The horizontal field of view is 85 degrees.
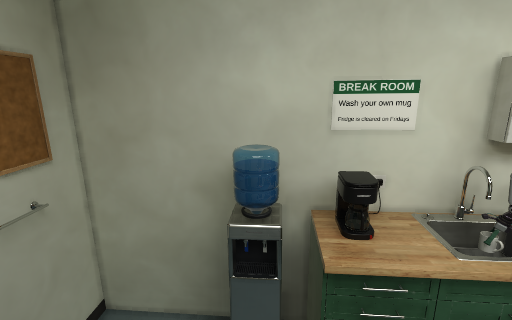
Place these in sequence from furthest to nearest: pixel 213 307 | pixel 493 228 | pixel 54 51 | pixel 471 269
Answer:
1. pixel 213 307
2. pixel 54 51
3. pixel 493 228
4. pixel 471 269

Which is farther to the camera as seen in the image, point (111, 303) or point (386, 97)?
point (111, 303)

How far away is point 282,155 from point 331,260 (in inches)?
28.57

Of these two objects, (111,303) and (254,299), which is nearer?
(254,299)

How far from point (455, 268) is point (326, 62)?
48.50 inches

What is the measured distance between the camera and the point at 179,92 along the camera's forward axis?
1.761 m

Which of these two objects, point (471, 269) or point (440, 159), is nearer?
point (471, 269)

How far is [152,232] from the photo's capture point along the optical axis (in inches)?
79.77

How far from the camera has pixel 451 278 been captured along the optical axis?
1.236 metres

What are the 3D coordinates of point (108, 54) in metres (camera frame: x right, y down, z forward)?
(-0.926, -0.662, 1.742)

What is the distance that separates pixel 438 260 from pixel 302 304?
1094mm

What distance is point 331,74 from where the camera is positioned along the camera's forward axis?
1.655 m

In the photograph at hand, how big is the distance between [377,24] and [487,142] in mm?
973

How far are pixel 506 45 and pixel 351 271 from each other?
1.512 m

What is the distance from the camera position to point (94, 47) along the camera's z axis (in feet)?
5.707

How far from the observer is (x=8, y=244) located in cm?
142.9

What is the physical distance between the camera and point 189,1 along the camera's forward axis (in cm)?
162.7

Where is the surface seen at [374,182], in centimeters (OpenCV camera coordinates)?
(61.4, 11.7, 143.8)

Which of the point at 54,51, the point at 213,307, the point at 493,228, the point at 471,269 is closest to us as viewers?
the point at 471,269

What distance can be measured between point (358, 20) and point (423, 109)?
650mm

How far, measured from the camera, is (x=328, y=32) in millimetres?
1601

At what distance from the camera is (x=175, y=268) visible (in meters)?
2.084

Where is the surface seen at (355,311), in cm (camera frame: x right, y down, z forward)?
(49.3, 75.1, 137.6)
